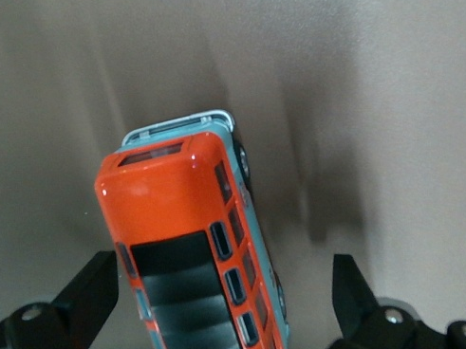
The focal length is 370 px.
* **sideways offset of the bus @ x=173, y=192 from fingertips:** left 0.015 meters
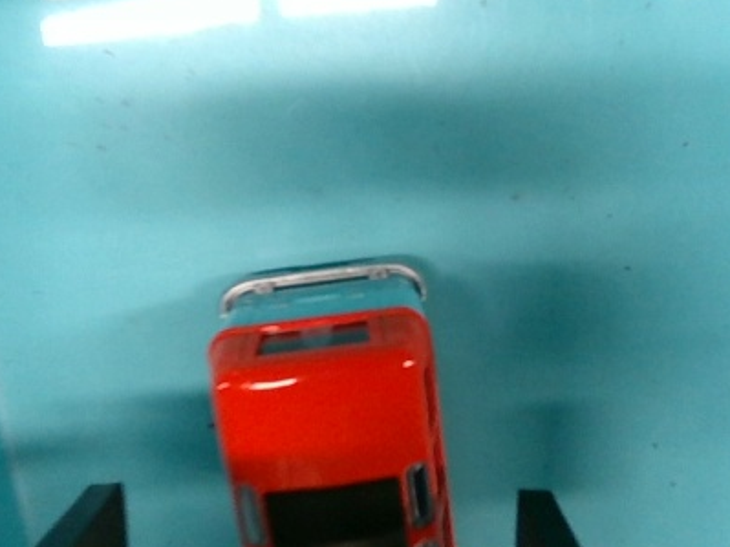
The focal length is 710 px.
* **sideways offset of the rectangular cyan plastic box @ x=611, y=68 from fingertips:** right 0.069 meters
